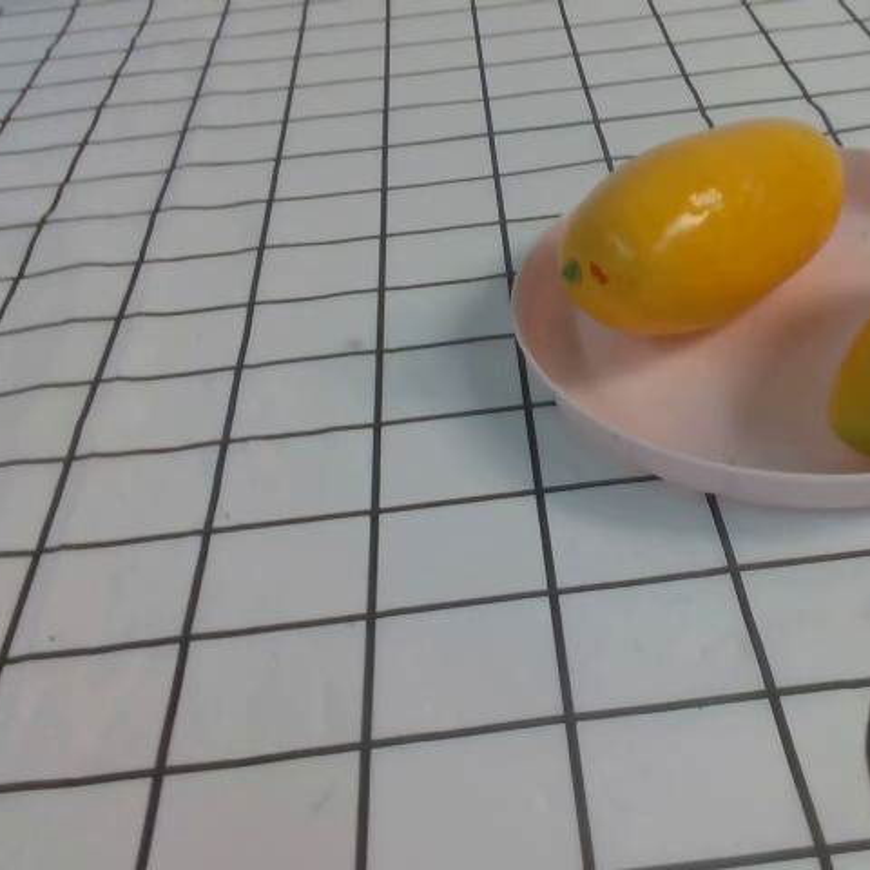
Would you say the yellow fruit at (698,227) is wider than 0.03 m? Answer yes or no. Answer: Yes.
Please estimate how far the pink plate at (718,412) lies from the yellow fruit at (698,227). Round it. Answer: 0.06 m.
Depth of the pink plate from the viewer? Round it. Answer: 0.34 m.
Estimate the distance from the camera to the yellow fruit at (698,227). Round it. Answer: 0.32 m.
